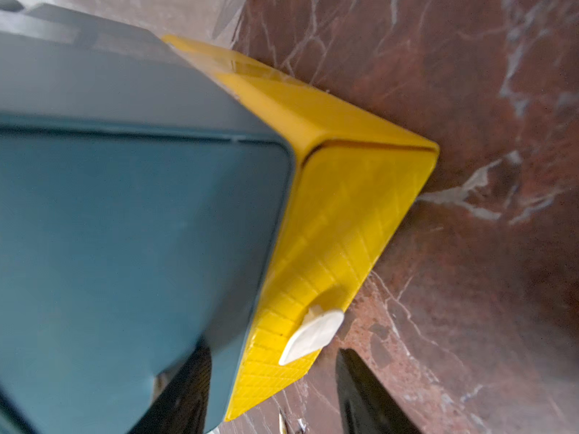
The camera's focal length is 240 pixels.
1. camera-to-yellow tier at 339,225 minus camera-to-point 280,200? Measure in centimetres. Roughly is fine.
2
